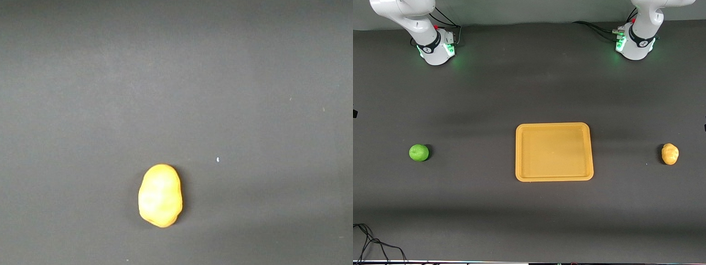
Quick sanity check: the surface at (125, 84) more than 30 centimetres out from the camera? Format: JSON
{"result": true}
How far from the camera would you say the surface at (142, 32) is? Use cm. Roughly is fine. Format: JSON
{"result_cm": 55}
What's the depth to the potato at (160, 195)? Use cm. Roughly is fine. Format: JSON
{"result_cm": 51}
From the viewpoint of this shot, is the surface at (189, 102) under 20 centimetres away? Format: JSON
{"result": false}
